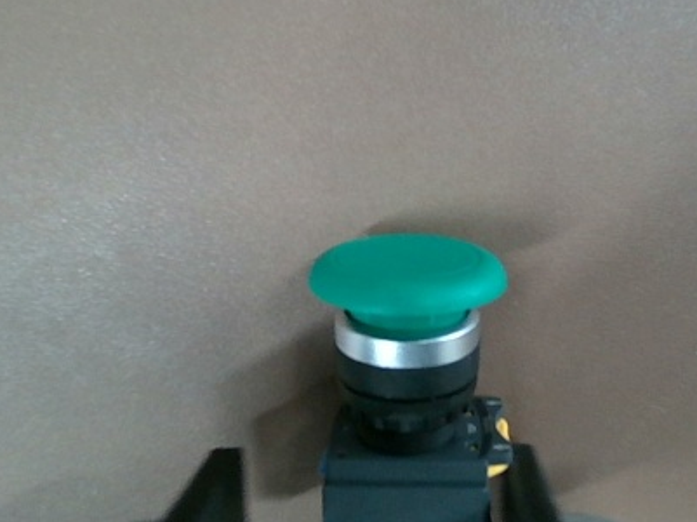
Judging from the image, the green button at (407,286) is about 3.7 centimetres long.
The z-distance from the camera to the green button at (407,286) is 12.3 centimetres.
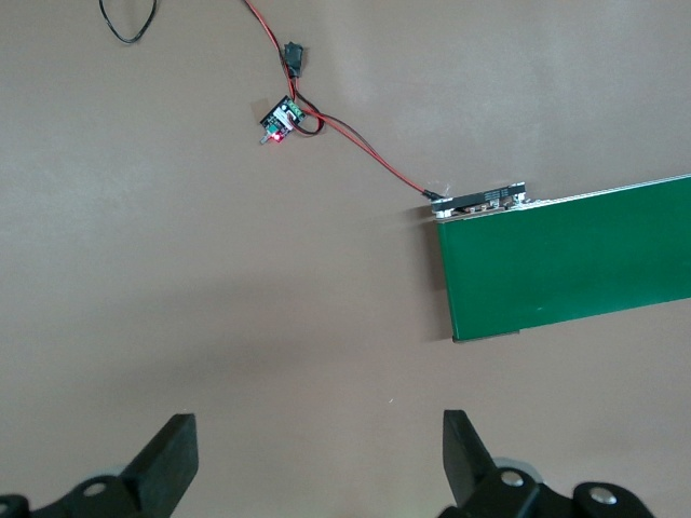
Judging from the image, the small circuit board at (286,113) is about 6.6 centimetres long.
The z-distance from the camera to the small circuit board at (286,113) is 52.7 centimetres.
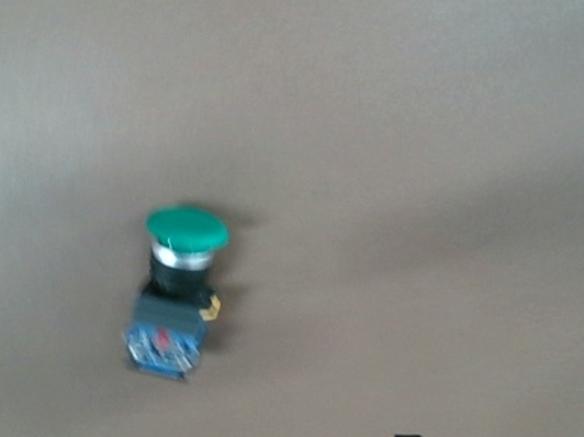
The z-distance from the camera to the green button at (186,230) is 26.8 centimetres.
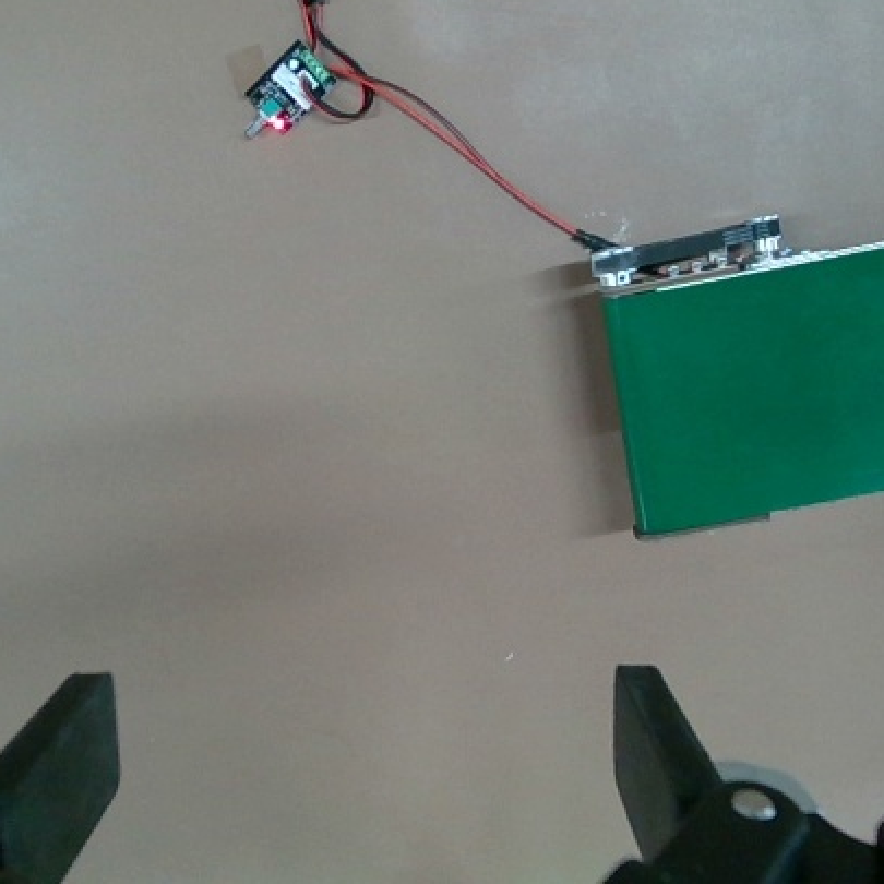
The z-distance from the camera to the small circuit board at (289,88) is 53.1 centimetres.
